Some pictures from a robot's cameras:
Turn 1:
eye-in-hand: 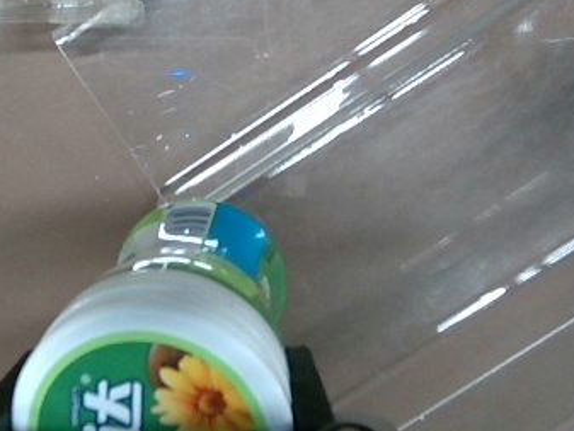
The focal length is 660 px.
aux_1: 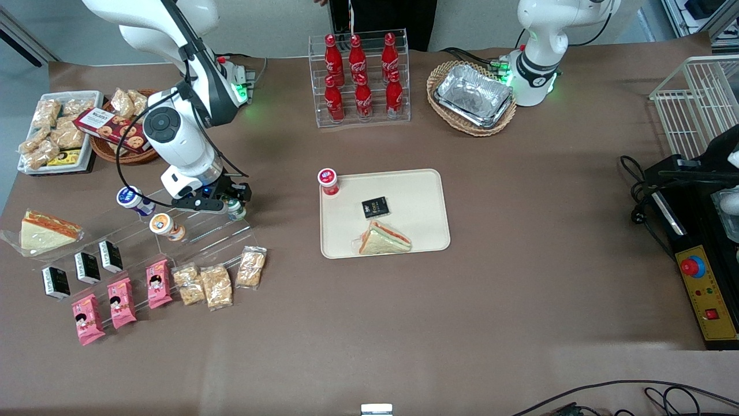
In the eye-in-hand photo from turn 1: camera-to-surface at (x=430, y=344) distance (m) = 0.318
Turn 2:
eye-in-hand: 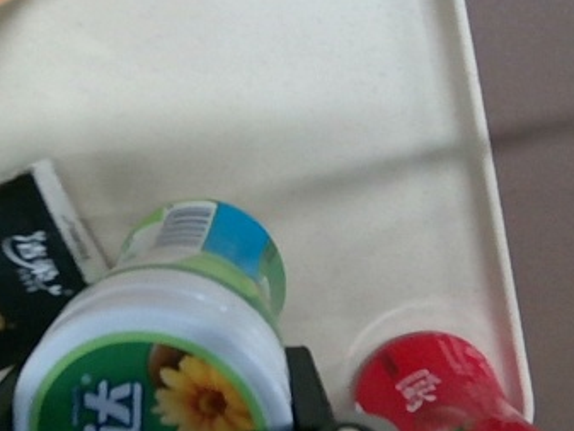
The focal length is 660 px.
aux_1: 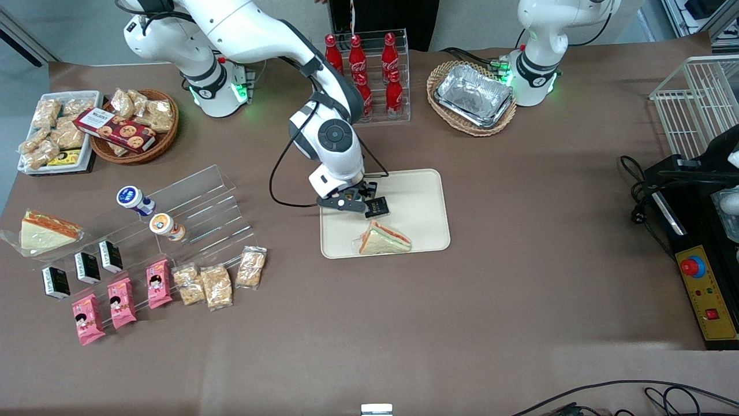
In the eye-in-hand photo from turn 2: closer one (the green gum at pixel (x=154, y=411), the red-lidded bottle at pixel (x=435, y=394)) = green gum
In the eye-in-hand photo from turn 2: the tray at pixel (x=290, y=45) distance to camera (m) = 0.211
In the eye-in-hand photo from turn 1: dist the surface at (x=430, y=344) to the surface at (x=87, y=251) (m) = 0.162
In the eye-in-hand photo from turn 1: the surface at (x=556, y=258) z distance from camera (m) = 0.316
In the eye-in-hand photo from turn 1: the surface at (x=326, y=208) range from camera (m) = 0.298
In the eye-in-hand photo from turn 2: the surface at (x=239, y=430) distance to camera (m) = 0.125
